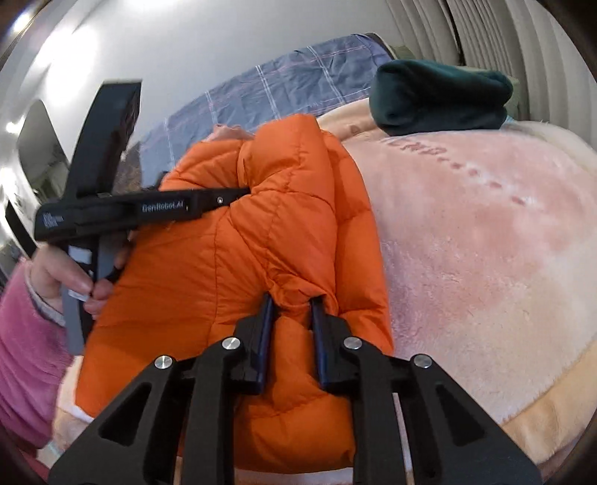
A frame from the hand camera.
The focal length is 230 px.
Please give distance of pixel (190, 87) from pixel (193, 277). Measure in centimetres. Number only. 142.1
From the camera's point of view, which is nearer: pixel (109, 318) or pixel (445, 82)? pixel (109, 318)
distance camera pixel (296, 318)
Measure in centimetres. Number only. 11.1
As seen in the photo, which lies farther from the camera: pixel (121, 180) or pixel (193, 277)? pixel (121, 180)
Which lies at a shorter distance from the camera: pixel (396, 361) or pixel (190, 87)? pixel (396, 361)
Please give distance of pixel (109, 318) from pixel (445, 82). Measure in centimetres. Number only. 46.3
